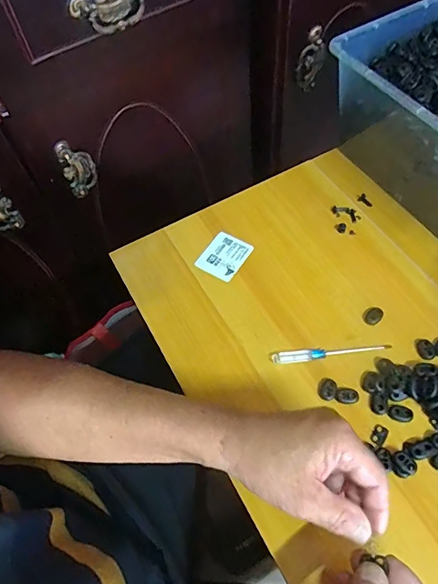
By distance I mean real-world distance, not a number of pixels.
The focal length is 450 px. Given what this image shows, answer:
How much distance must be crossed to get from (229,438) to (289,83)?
0.530m

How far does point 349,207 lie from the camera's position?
1.860 feet

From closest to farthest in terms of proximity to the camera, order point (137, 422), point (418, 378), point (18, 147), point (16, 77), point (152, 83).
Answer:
point (137, 422) < point (418, 378) < point (16, 77) < point (18, 147) < point (152, 83)

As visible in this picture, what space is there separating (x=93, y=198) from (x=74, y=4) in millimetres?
258

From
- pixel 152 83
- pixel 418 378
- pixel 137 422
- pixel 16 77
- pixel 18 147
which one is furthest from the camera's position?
pixel 152 83

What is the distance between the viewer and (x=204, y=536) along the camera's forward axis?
0.798m

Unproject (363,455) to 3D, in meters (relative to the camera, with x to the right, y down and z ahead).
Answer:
(0.102, 0.115, 0.319)

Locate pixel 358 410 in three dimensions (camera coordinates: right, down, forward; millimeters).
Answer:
(134, 113, 433)

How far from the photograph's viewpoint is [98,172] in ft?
2.057

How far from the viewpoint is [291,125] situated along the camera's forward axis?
0.708 m

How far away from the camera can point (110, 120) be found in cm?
58.7

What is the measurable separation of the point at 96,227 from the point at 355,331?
41.7 cm

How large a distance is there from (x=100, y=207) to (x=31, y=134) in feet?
0.512

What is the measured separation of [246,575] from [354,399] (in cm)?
52.3

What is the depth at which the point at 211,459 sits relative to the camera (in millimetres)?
324

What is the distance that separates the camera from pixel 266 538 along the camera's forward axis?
384mm

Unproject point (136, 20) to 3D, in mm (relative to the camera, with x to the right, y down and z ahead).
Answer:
(-90, -294, 490)

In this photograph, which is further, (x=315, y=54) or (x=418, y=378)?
(x=315, y=54)

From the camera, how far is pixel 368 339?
0.473 m

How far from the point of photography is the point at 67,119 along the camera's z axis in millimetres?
547

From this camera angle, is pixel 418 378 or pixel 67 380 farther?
pixel 418 378

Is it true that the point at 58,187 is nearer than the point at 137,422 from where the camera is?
No

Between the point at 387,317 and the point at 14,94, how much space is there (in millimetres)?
470
